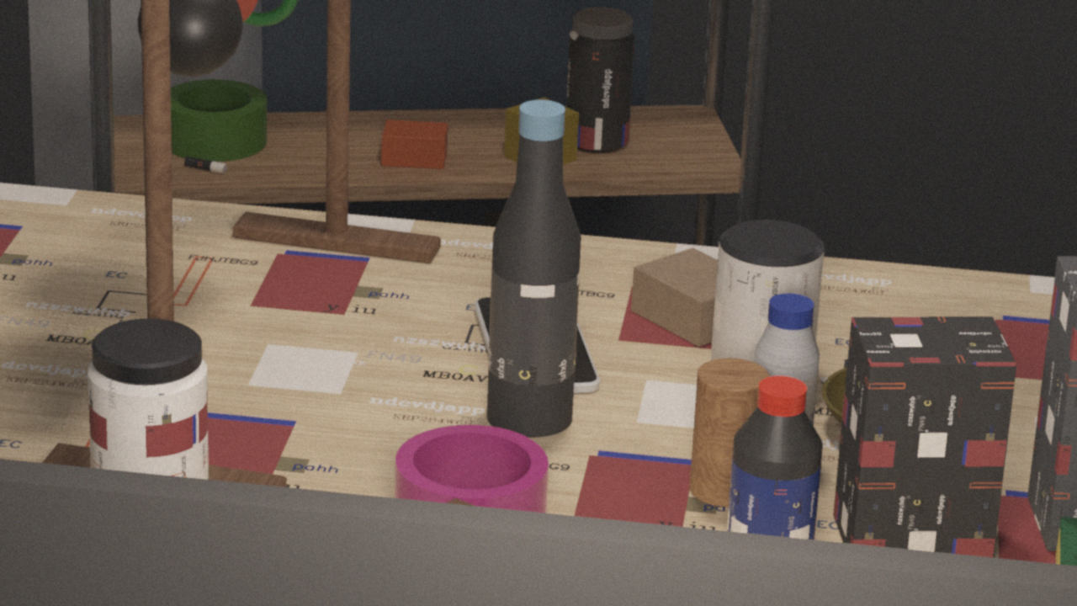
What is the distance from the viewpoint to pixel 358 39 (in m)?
4.299

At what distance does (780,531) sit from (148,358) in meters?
0.407

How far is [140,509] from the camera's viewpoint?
53.19 inches

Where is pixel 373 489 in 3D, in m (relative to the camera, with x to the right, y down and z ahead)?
(-0.109, 0.123, 1.961)

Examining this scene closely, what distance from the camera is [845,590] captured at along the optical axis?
1320 millimetres

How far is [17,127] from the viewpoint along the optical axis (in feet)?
14.277

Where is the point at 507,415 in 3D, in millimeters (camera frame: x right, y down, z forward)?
(-21, 77, 2033)

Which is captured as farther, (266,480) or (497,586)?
(266,480)

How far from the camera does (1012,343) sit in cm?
219.7

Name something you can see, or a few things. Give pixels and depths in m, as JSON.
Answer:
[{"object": "box", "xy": [924, 433], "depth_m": 1.855}, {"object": "bottle", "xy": [534, 286], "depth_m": 1.986}]

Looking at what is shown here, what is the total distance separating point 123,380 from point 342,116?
489 mm

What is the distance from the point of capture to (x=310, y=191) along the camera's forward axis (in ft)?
9.741

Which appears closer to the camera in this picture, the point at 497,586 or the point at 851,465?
the point at 497,586

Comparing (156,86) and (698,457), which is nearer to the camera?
(156,86)

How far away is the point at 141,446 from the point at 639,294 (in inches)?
19.81

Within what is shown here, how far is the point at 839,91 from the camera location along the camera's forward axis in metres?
4.611

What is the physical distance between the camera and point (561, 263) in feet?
6.510

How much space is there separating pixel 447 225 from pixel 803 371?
46.9cm
